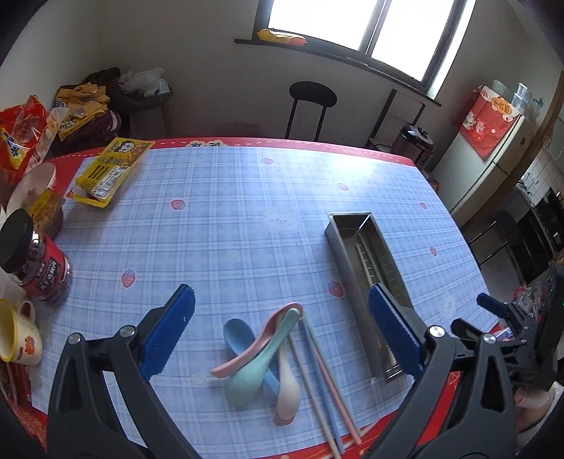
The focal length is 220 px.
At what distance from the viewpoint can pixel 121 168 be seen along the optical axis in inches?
12.93

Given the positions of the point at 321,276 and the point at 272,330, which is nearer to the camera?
the point at 272,330

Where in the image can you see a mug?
(18, 335)

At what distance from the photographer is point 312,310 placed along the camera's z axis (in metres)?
0.30

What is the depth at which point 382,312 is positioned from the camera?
3.54 inches

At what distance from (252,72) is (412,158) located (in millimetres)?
1093

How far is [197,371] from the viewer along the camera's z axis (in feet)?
0.70

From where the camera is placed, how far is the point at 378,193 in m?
0.50

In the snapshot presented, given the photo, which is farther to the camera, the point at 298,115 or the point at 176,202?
the point at 298,115

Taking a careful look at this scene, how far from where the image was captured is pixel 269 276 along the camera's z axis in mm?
317

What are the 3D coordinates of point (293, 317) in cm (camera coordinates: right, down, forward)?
(1.5, 11.2, 25.3)

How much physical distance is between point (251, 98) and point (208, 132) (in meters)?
0.32

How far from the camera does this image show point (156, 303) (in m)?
0.25

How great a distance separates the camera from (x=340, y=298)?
0.32 metres

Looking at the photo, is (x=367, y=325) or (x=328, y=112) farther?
(x=328, y=112)

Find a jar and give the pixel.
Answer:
(42, 268)

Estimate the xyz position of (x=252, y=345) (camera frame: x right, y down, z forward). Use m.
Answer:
(-0.035, 0.143, 0.233)

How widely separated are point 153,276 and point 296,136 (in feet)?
4.09

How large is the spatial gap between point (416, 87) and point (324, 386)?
191.4cm
